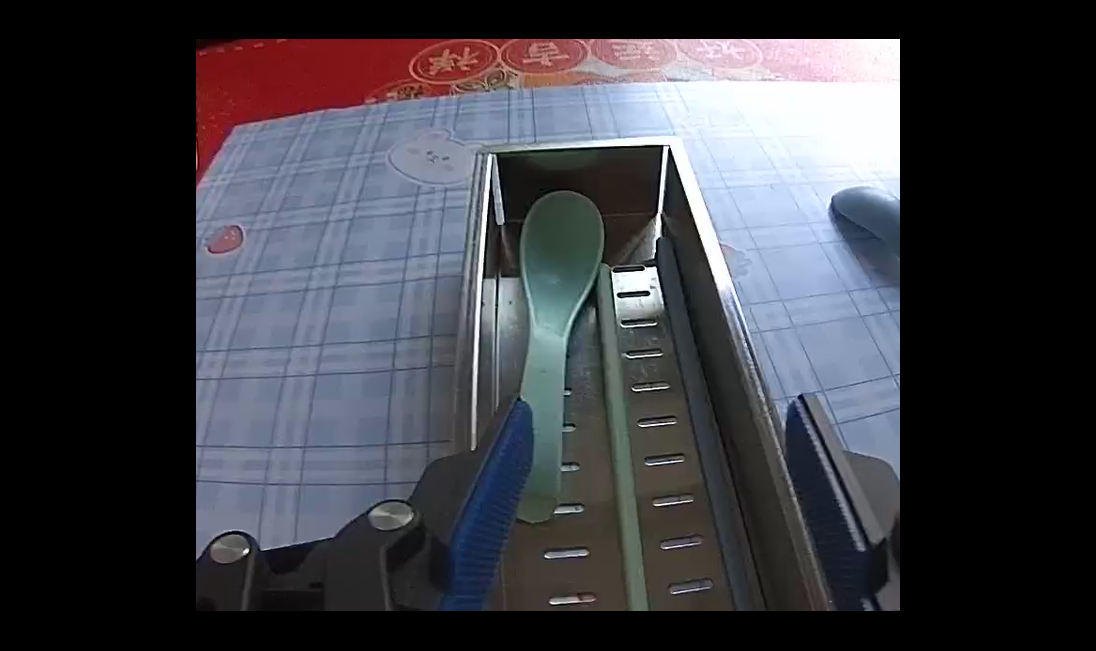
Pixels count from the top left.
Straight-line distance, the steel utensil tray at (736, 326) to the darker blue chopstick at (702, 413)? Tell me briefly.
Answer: Best guess: 40 mm.
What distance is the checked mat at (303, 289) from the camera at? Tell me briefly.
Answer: Somewhere near 265 mm.
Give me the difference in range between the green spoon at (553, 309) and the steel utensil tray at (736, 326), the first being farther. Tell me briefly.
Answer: Close to 45 mm.
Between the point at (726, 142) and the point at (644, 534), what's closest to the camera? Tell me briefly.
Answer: The point at (644, 534) is in front.
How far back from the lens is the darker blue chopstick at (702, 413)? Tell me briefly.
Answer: The depth is 207 mm.
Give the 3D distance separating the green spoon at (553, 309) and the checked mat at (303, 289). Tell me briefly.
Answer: The distance is about 127 mm.
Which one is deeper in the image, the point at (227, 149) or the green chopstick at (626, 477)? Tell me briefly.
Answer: The point at (227, 149) is the farther one.
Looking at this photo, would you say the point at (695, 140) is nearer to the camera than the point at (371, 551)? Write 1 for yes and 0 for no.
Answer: 0
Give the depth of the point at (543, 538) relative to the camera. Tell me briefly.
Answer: Its depth is about 183 mm.
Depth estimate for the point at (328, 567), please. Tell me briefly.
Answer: Close to 72 mm.
